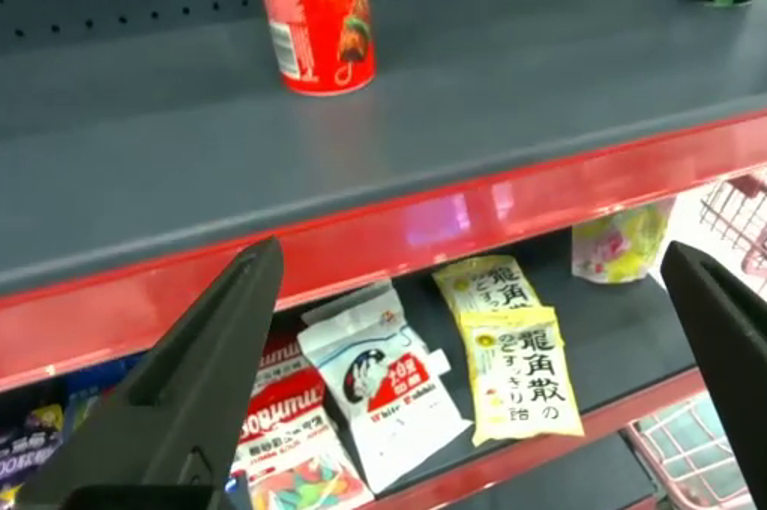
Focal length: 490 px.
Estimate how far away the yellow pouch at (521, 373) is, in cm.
62.5
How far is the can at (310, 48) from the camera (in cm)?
32.3
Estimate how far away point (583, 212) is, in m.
0.291
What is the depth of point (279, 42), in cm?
31.9
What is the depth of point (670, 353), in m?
0.676
